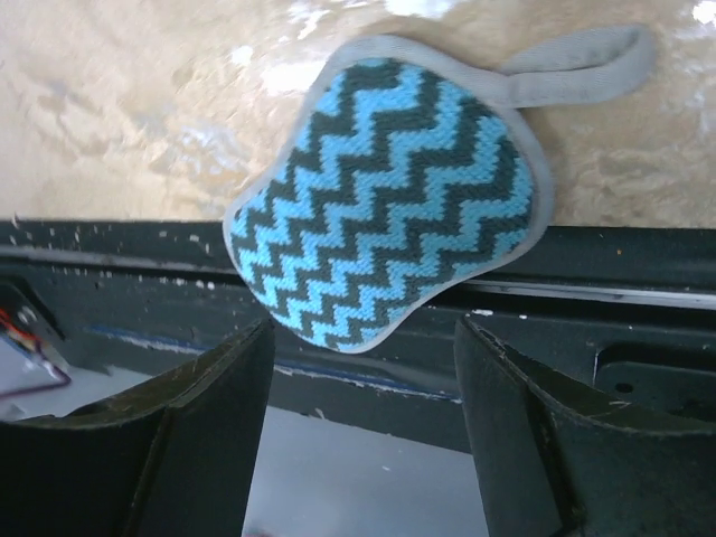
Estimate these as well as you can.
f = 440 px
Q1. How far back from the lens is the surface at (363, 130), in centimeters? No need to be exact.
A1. Looks like 14cm.

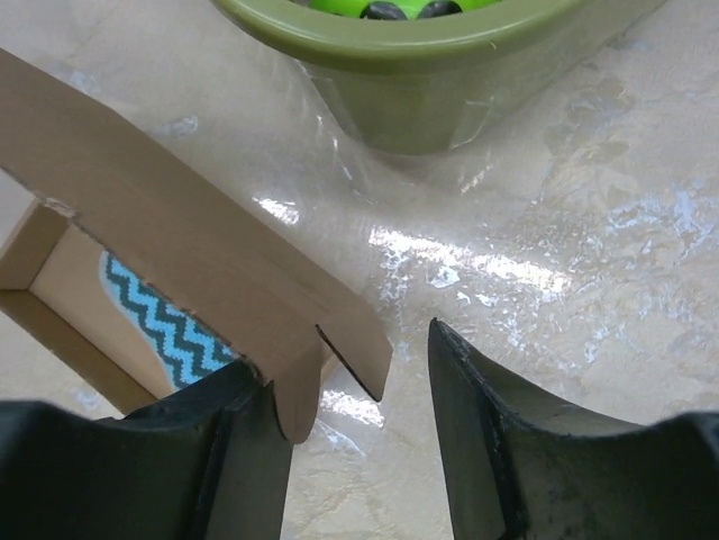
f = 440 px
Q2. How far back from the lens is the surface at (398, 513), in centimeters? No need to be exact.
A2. Looks like 27cm.

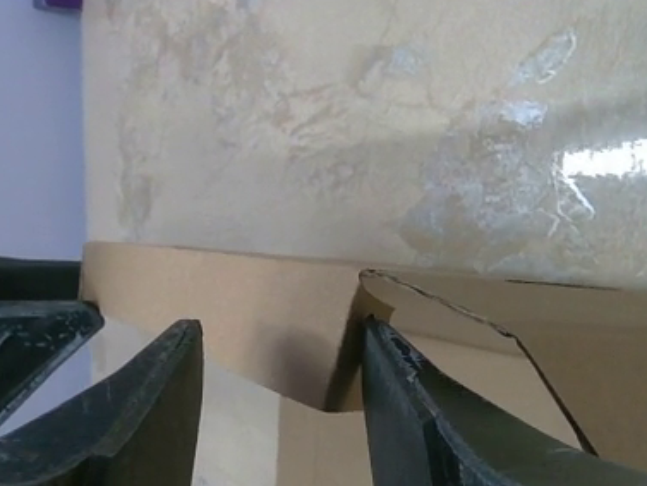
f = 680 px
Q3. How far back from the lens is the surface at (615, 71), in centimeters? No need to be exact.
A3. Looks like 23cm.

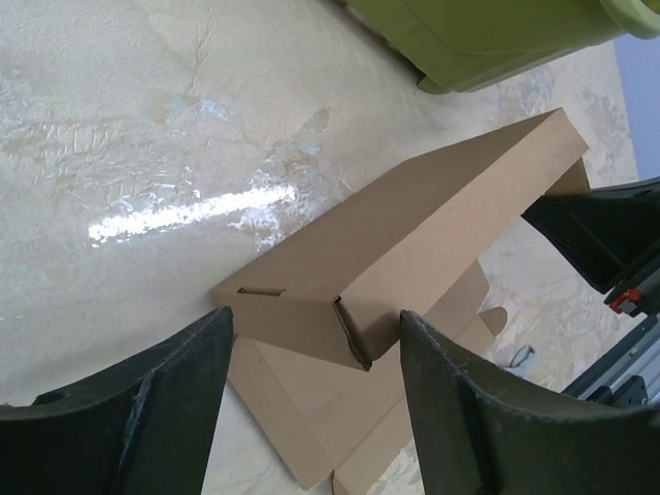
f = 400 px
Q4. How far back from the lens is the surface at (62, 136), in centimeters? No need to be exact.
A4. Looks like 21cm.

